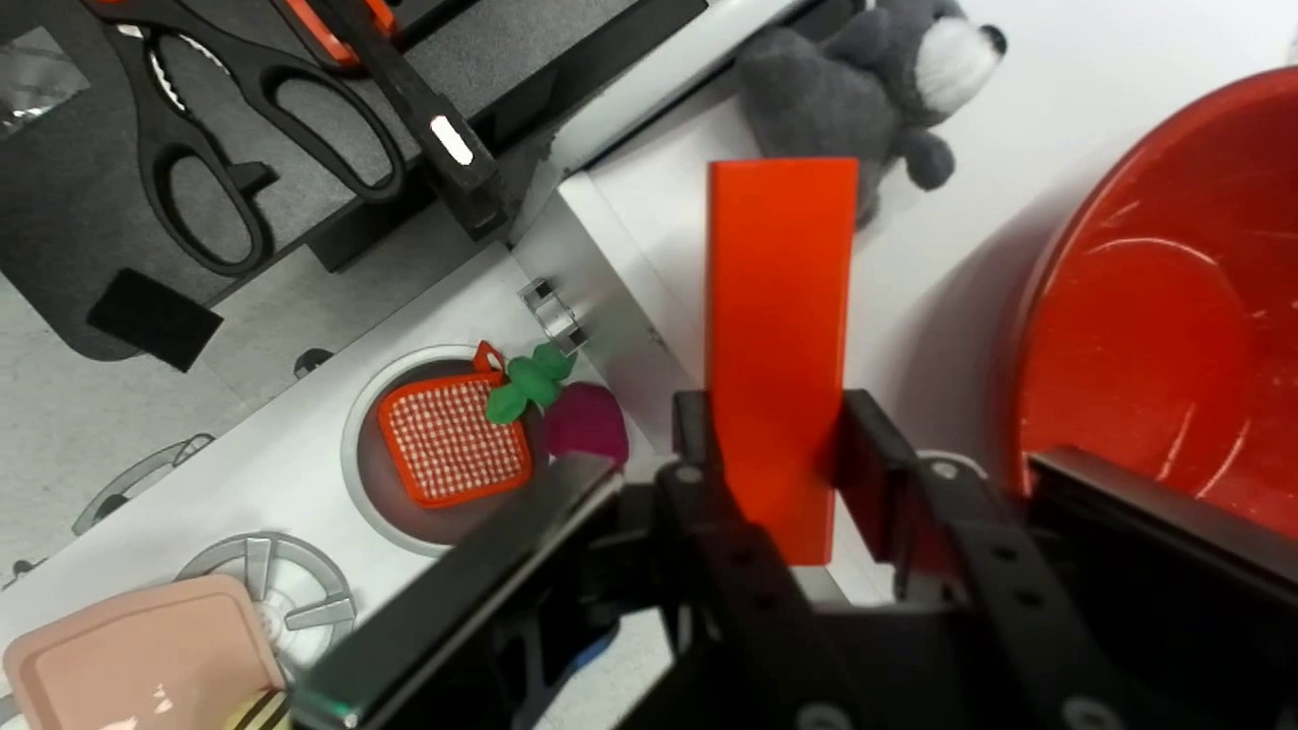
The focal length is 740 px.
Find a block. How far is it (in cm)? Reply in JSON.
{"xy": [781, 303], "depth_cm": 15.3}
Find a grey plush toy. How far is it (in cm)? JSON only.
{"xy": [821, 111], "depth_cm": 16.5}
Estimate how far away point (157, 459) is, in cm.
63.1
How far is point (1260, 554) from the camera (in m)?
0.104
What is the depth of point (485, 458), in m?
0.595
